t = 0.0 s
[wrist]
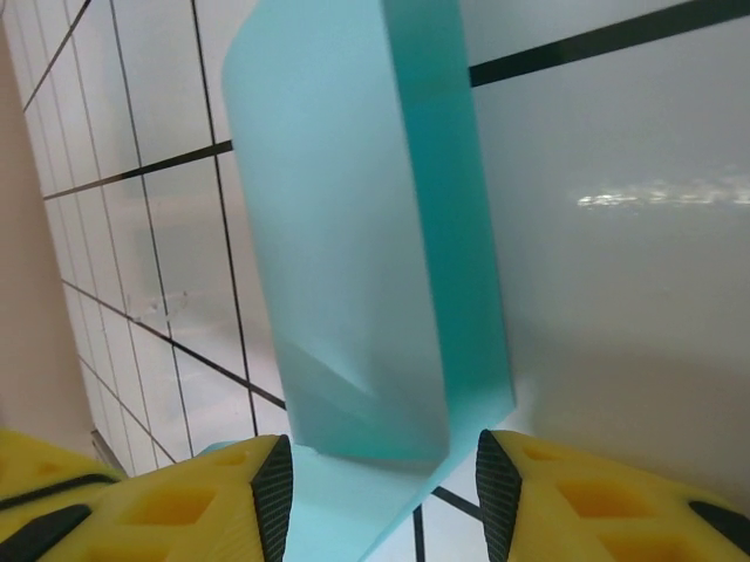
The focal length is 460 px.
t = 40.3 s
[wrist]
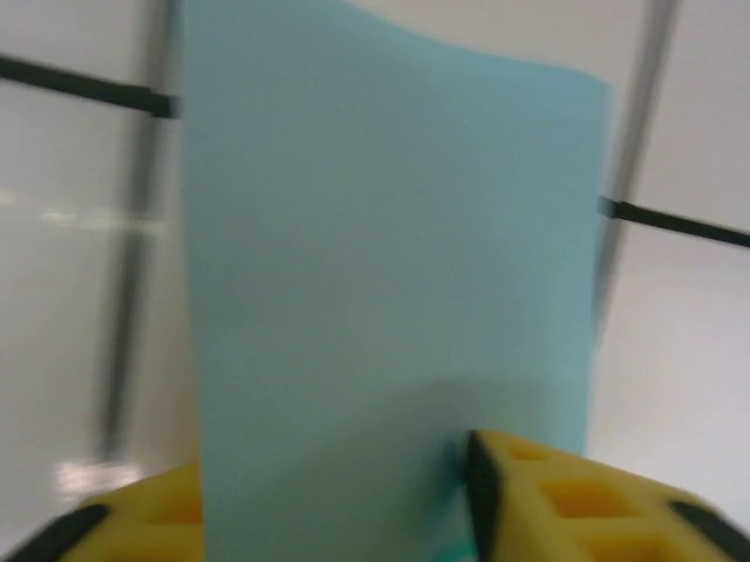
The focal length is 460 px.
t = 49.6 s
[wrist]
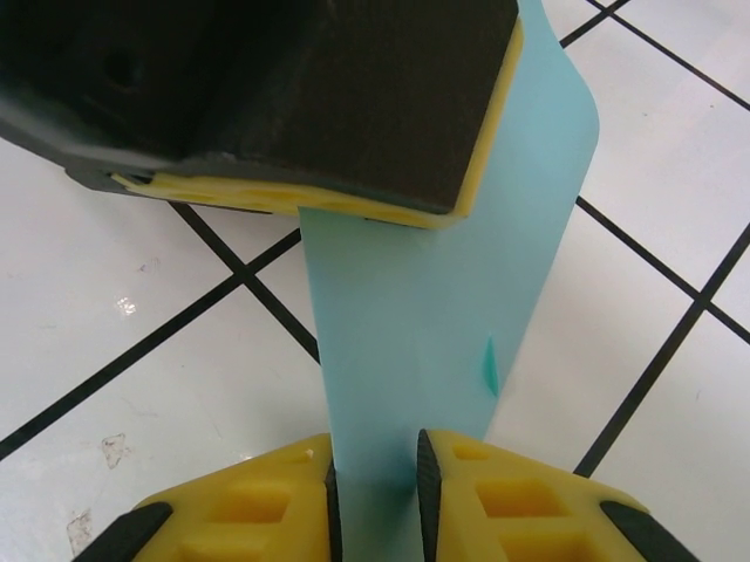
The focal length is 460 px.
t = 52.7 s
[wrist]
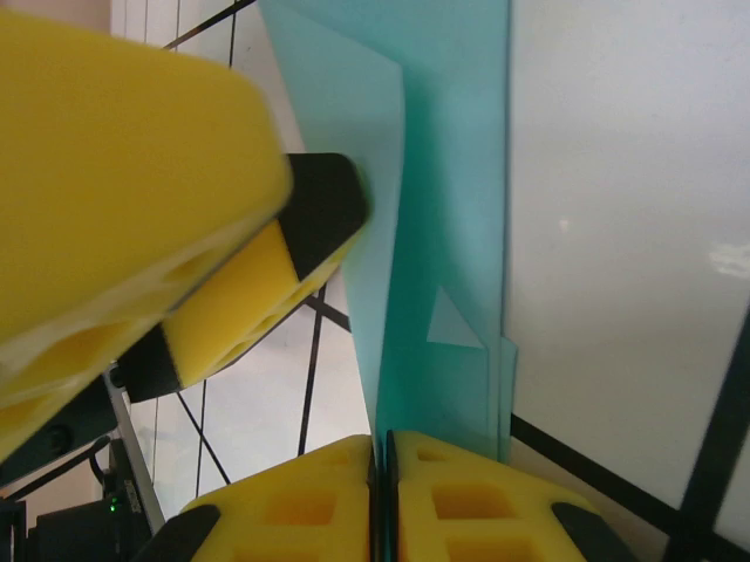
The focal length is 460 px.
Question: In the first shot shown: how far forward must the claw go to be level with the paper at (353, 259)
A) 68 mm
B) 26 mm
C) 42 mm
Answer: C

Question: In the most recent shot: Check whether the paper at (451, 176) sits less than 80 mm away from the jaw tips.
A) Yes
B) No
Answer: A

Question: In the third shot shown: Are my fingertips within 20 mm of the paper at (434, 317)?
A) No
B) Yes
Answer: A

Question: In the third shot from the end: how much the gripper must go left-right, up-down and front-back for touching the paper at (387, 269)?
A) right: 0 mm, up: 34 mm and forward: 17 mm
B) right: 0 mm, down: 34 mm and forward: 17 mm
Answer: A

